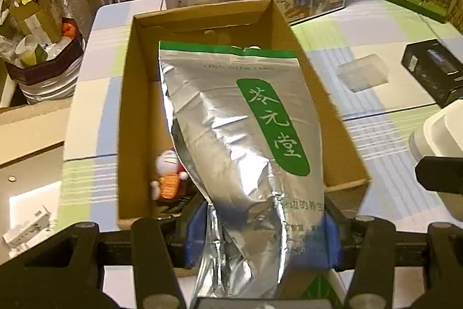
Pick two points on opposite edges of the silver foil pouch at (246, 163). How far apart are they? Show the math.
Actual size ≈ 5.5 cm
Opposite edges: (189, 173), (321, 152)
Size in pixels = √((321 − 189)² + (173 − 152)²) = 134 px
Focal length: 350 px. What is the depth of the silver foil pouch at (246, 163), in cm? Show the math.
Distance = focal length × actual size / size in pixels = 350 × 5.5 / 134 = 14.4 cm
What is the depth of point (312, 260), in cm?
11.5
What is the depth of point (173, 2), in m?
0.588
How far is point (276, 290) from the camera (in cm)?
11.0
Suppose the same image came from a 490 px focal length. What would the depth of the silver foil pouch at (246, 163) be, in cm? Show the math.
Distance = focal length × actual size / size in pixels = 490 × 5.5 / 134 = 20.1 cm
